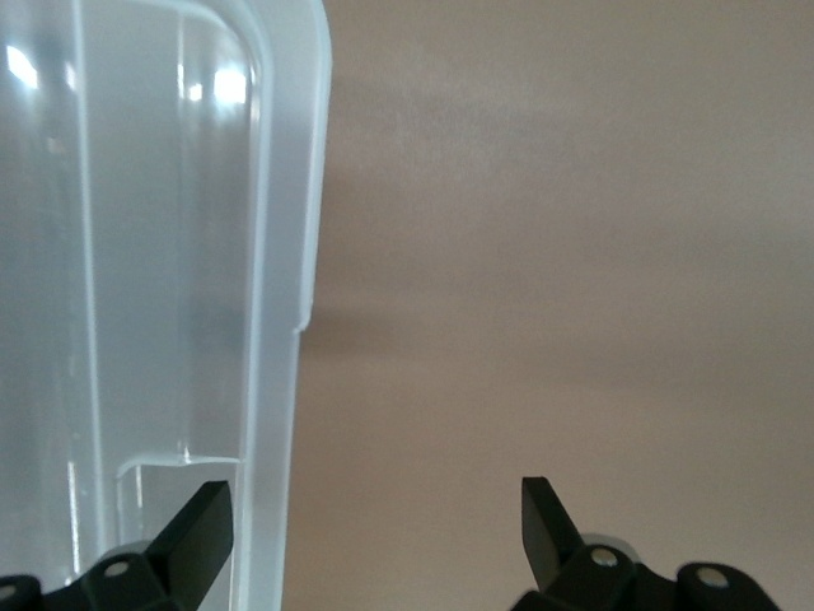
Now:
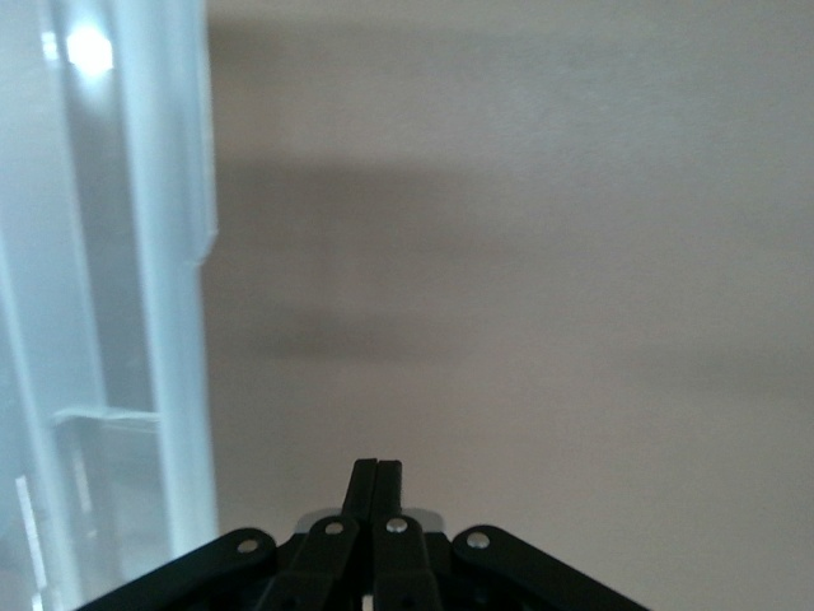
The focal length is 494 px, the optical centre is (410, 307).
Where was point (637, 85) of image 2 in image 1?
[572, 154]
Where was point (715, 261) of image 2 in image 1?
[626, 295]
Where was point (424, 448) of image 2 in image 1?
[384, 464]
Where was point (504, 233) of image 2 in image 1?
[462, 271]
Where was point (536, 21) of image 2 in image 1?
[494, 94]
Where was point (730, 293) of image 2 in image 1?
[636, 321]
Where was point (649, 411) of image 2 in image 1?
[574, 419]
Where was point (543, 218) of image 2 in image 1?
[495, 258]
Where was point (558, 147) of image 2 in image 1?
[509, 199]
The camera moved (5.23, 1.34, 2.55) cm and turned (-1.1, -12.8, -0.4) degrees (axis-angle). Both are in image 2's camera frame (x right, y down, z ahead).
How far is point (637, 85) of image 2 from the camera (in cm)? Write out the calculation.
Match in image 1: (572, 154)
Lens distortion: small
Without the rotation = (572, 154) rotated by (1.1, 12.8, 0.4) degrees = (709, 128)
Parallax in x = 709 - 637 = 72 px
Pixels from centre = 709 - 410 = 299 px
Depth = (focal length * move right - pixels from centre * move ahead) / parallax = (494 * 5.23 - 299 * 2.55) / 72 = (2583.62 - 762.45) / 72 = 1821.17 / 72 = 25.3 cm
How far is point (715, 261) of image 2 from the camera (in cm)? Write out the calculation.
Match in image 1: (626, 295)
Lens distortion: small
Without the rotation = (626, 295) rotated by (1.1, 12.8, 0.4) degrees = (775, 285)
Parallax in x = 775 - 715 = 60 px
Pixels from centre = 775 - 410 = 365 px
Depth = (focal length * move right - pixels from centre * move ahead) / parallax = (494 * 5.23 - 365 * 2.55) / 60 = (2583.62 - 930.75) / 60 = 1652.87 / 60 = 27.5 cm
